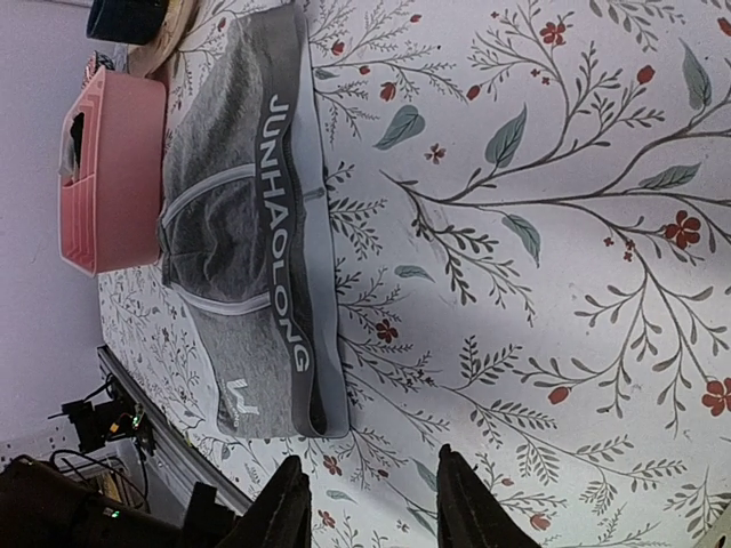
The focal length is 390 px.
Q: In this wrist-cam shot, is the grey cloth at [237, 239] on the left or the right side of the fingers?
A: left
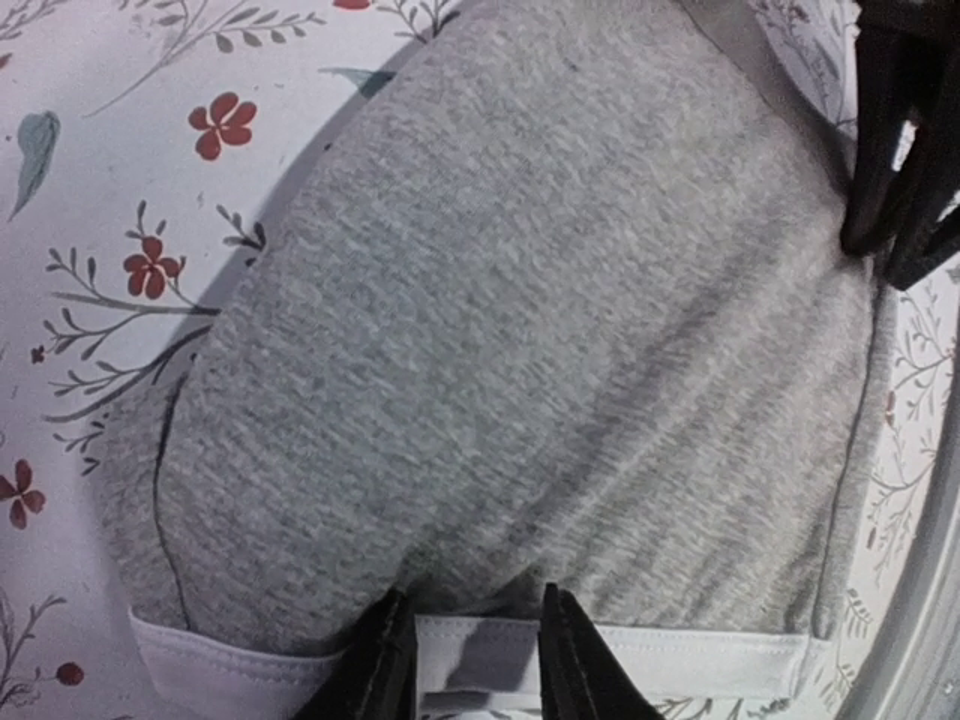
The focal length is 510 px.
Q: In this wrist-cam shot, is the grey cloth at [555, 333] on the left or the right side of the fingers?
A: right
